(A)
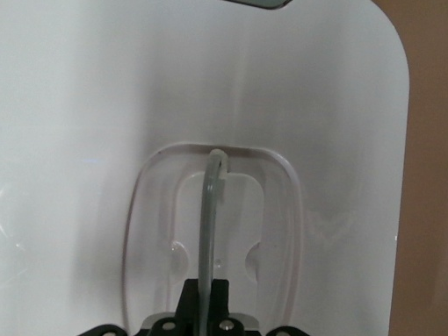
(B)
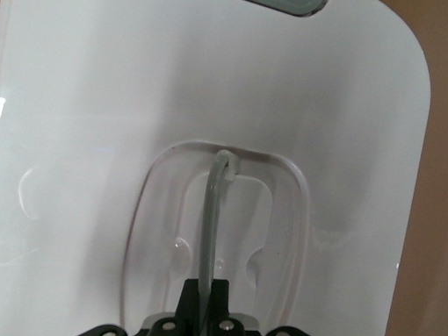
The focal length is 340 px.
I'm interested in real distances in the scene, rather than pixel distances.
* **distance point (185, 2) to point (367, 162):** 14 cm
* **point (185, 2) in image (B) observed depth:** 18 cm
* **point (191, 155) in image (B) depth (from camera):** 20 cm
